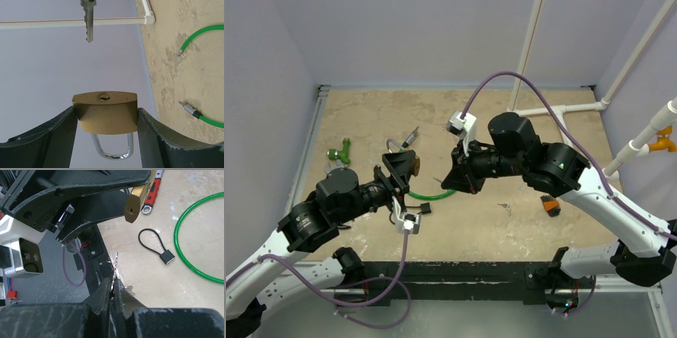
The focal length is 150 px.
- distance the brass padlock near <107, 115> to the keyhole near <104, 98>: 0.6 inches.
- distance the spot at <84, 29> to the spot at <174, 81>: 19.5 inches.
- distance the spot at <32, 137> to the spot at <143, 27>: 30.2 inches.
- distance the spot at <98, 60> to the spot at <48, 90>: 10.7 inches.
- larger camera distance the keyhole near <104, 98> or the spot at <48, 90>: The spot at <48, 90>.
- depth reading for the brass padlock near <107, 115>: 4.9 inches.
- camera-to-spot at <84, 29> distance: 29.8 inches.
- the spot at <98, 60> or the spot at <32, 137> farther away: The spot at <98, 60>.
